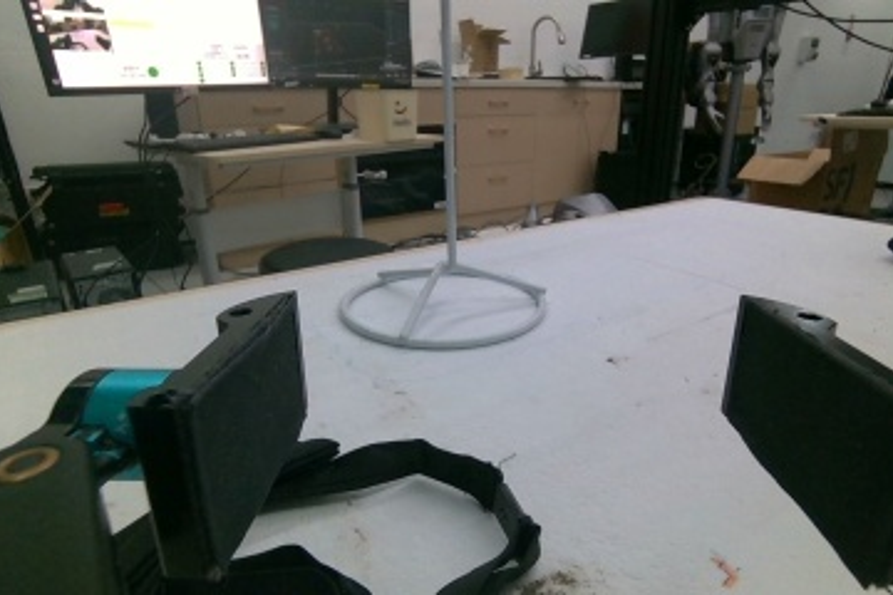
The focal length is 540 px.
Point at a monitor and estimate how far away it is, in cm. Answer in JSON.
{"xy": [115, 45], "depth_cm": 136.3}
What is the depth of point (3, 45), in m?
2.27
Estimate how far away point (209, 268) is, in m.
1.75
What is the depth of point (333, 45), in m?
1.83
